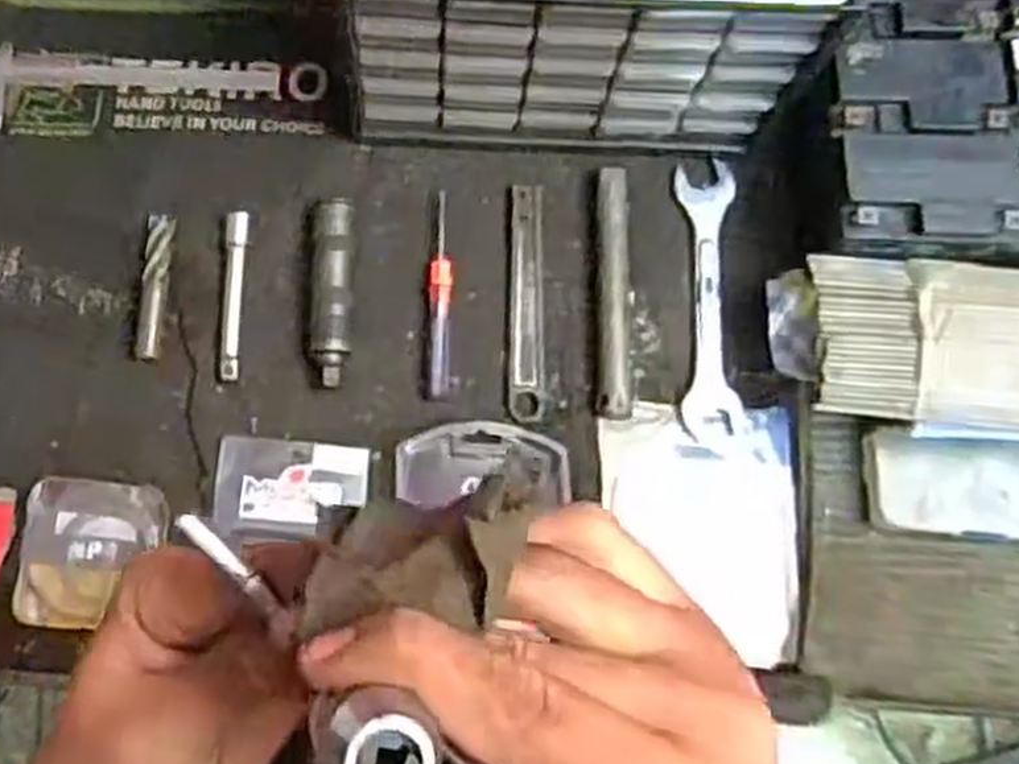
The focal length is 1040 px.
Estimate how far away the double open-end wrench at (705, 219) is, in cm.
74.5
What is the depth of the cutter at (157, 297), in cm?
74.9
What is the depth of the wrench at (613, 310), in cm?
73.2
